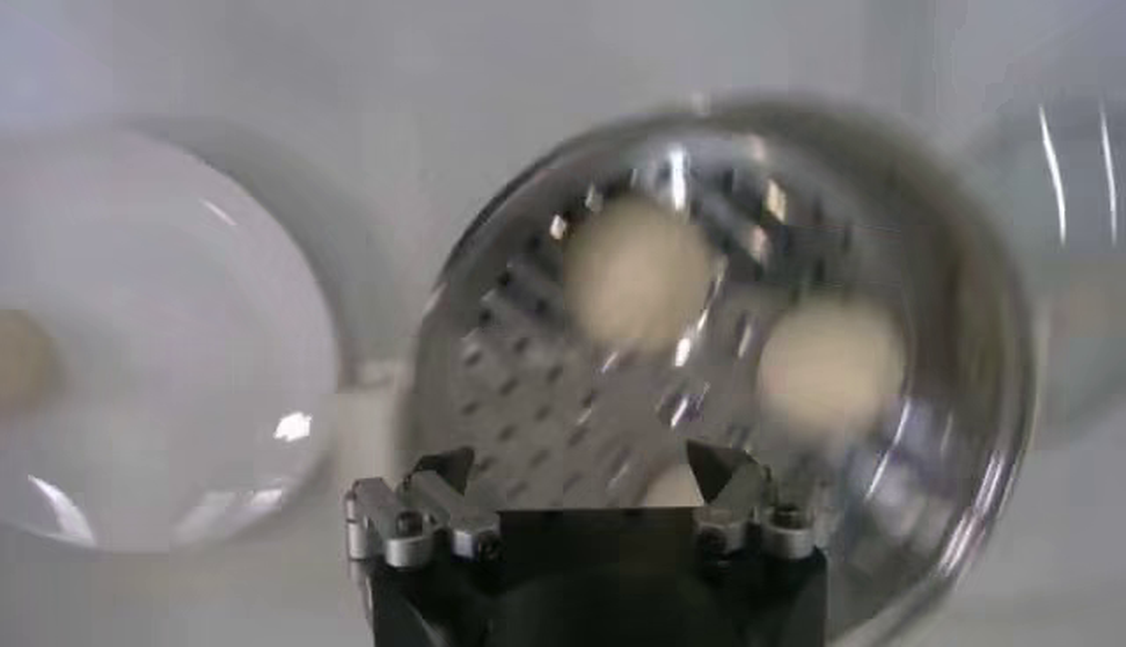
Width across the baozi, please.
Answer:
around 7.5 centimetres
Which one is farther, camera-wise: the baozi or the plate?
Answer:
the plate
